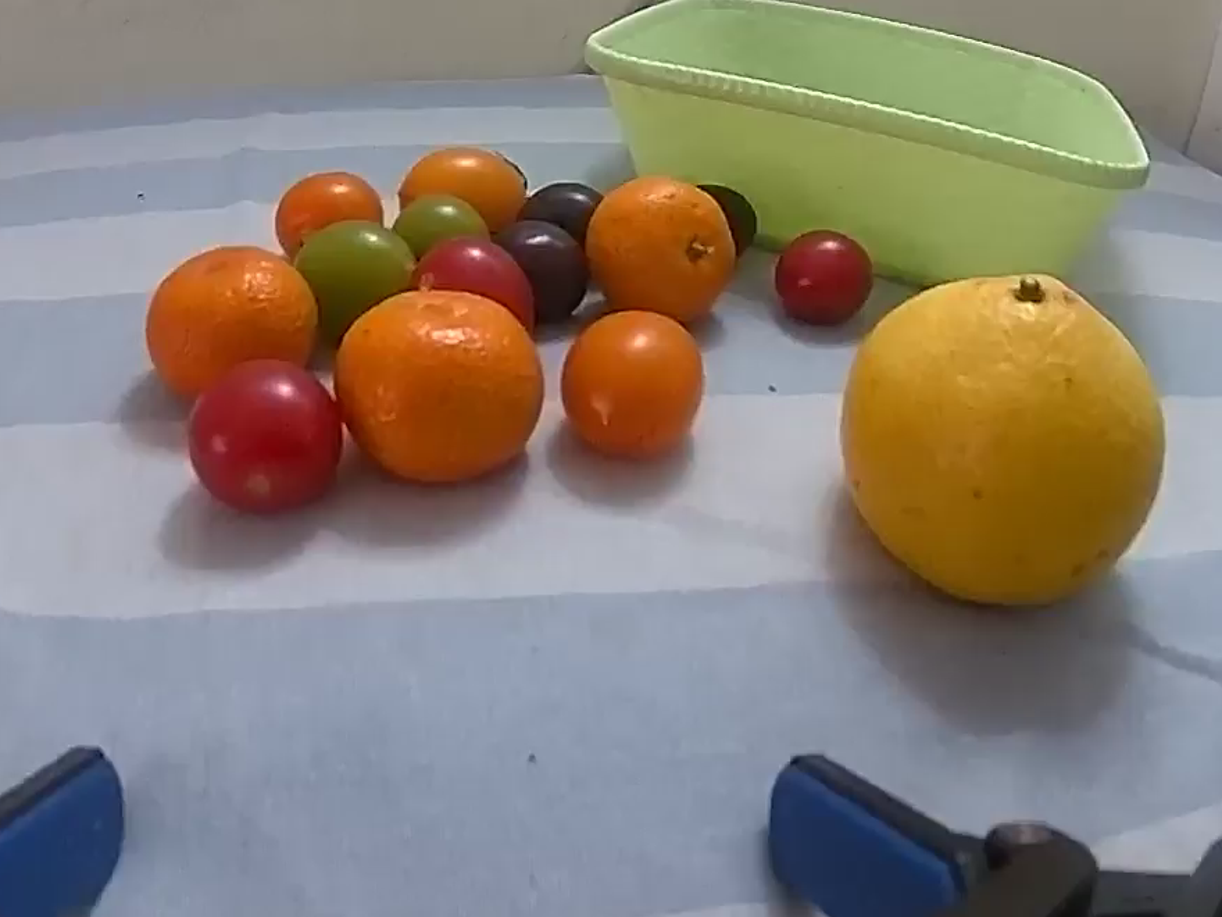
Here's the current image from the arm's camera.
Which image half, right or left, should the arm drop a lid in so it shares a side with the red tomato at (261, 428)?
Answer: left
Suppose the wrist-camera picture is spun 180 degrees. Of the green tomato at (353, 264) or the red tomato at (261, 428), which ends up closer to the image's bottom?
Answer: the green tomato
To crop away whatever lies beyond the smaller orange fruit at (631, 384), on the side opposite the green tomato at (353, 264), which edge of the image would you trim, left or right?
Answer: right
If the smaller orange fruit at (631, 384) were stacked directly on top of the red tomato at (261, 428), which way would the smaller orange fruit at (631, 384) have to shift sideways in the image: left or right?
Answer: left
Viewed in portrait after an anticlockwise quarter-turn, does the green tomato at (353, 264) lie toward the bottom or top?
Answer: bottom
